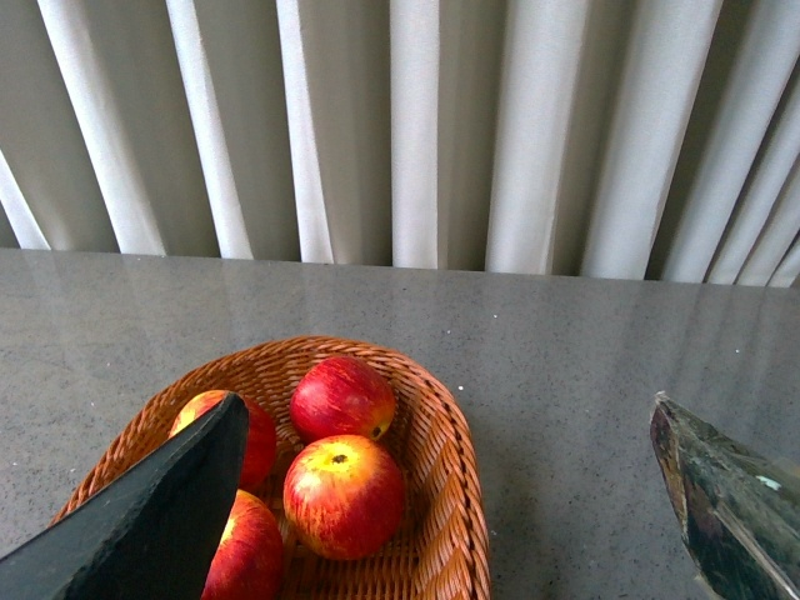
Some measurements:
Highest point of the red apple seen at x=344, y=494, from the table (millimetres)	88
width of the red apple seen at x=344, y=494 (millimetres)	69
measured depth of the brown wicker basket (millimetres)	281
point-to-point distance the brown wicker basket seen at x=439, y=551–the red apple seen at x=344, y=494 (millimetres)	64
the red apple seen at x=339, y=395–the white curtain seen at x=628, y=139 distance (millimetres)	474
